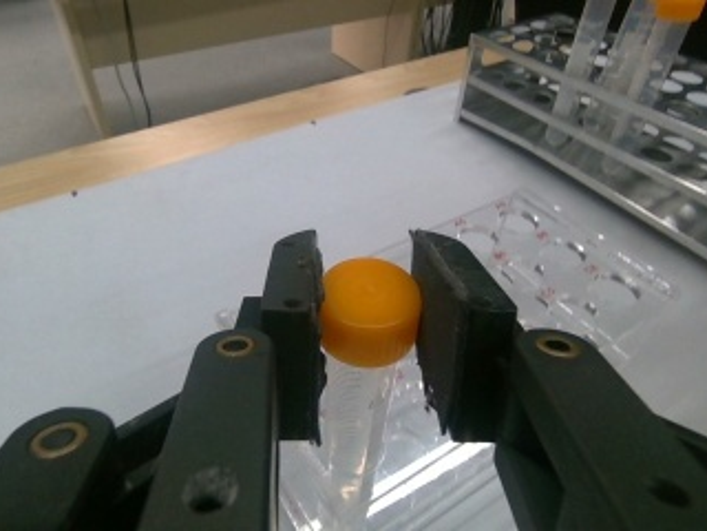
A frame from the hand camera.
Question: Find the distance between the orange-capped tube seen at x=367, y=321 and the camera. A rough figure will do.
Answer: 8 cm

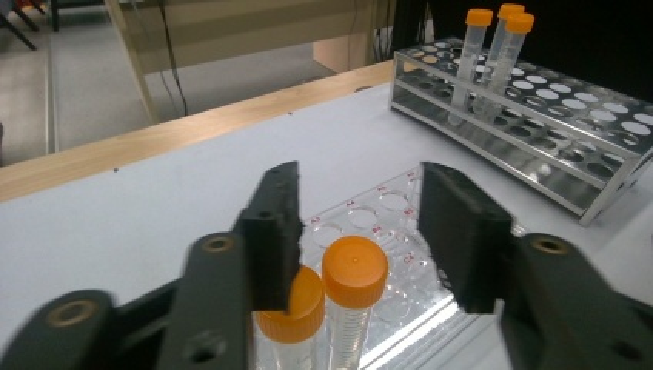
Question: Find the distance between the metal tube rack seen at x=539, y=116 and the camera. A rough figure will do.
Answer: 28 cm

